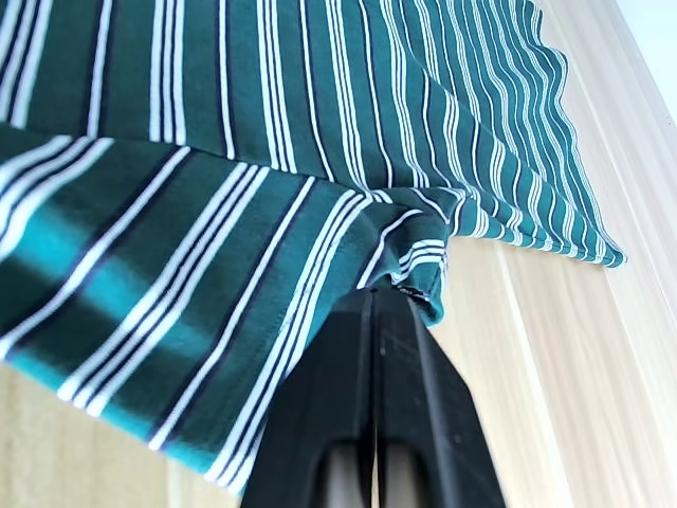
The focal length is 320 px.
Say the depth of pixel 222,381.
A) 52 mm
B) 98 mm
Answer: B
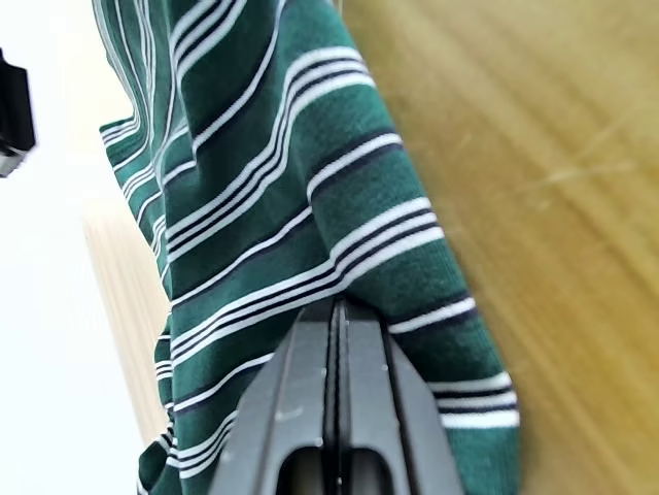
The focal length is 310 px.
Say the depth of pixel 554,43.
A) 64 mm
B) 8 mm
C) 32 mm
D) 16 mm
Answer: A
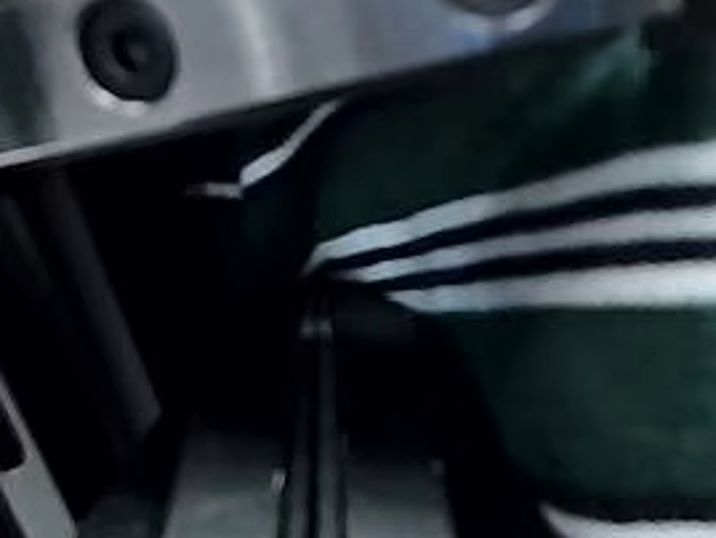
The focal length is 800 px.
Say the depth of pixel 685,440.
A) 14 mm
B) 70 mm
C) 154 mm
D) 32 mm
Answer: B
